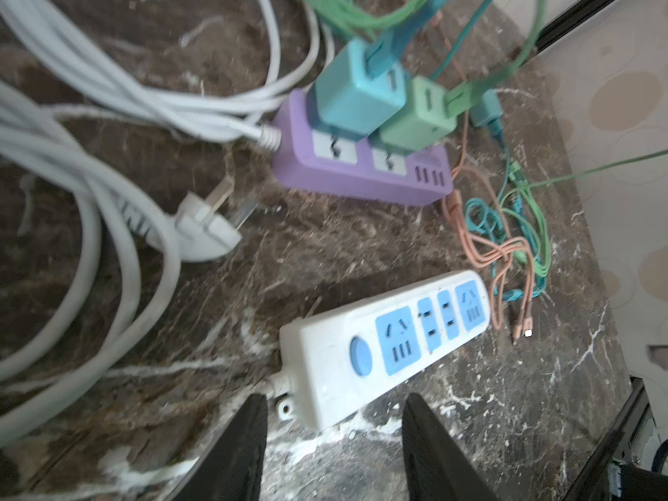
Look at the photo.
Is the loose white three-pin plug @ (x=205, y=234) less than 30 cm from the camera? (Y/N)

Y.

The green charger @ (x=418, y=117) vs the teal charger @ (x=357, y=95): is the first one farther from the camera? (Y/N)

Y.

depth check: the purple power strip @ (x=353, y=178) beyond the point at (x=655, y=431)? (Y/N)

N.

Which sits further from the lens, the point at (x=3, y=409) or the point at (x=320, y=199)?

The point at (x=320, y=199).

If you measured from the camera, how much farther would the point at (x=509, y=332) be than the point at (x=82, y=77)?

18.8 cm.

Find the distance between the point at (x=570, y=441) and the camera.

34.7 cm.

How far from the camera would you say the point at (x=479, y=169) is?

35.8 cm.

